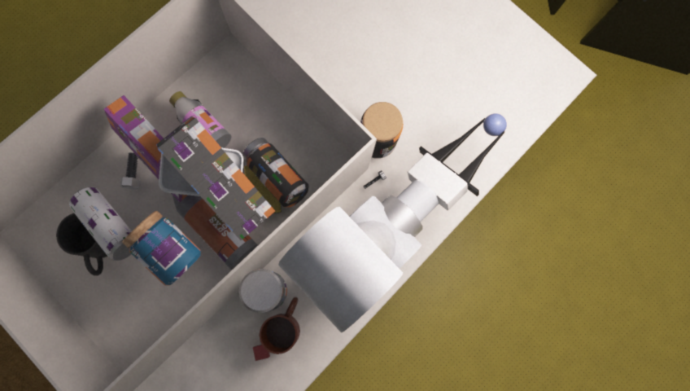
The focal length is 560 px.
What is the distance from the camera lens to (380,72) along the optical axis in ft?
3.742

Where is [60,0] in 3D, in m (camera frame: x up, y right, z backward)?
(0.642, -0.938, -1.853)

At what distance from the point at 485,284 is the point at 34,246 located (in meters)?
1.226

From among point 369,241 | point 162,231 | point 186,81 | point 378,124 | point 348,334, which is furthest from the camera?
point 186,81

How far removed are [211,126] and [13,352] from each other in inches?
30.18

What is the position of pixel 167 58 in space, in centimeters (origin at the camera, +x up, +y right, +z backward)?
(25.3, -32.8, -103.8)

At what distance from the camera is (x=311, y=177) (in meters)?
1.098

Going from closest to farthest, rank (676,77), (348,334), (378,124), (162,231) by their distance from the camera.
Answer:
(162,231), (378,124), (348,334), (676,77)

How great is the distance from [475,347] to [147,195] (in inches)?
42.70

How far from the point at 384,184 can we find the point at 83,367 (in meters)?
0.618

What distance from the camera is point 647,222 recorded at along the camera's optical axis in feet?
5.798

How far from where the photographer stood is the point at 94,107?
984 millimetres

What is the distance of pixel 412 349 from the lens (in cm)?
168.7

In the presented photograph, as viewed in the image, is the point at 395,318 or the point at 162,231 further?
the point at 395,318

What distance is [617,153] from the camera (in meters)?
1.804

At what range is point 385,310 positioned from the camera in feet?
5.591

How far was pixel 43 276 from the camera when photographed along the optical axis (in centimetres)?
105.5

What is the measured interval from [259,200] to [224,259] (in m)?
0.182

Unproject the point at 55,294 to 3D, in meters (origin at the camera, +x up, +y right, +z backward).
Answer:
(-0.185, -0.540, -1.050)

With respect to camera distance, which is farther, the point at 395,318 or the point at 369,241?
the point at 395,318

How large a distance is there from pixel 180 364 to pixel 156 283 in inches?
6.17

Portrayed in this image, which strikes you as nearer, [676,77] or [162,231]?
[162,231]

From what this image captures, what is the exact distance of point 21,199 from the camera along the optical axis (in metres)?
1.035
